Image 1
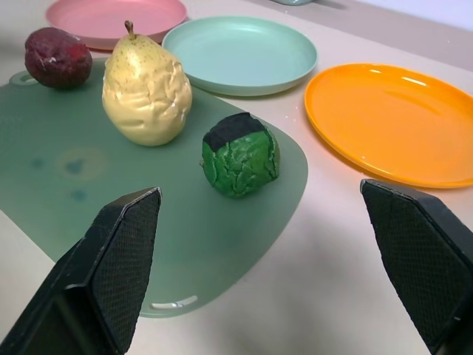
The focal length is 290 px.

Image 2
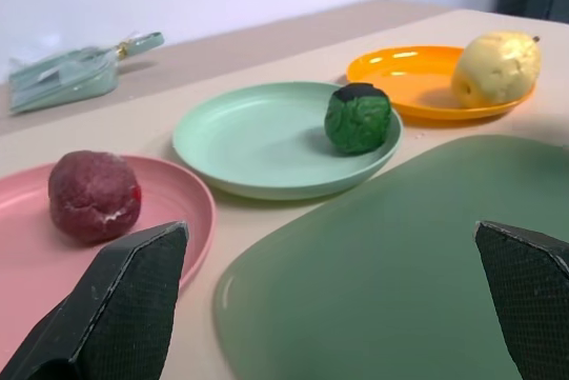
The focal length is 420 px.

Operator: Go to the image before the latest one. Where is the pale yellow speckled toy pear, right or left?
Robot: left
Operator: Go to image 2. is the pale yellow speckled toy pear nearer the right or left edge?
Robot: right
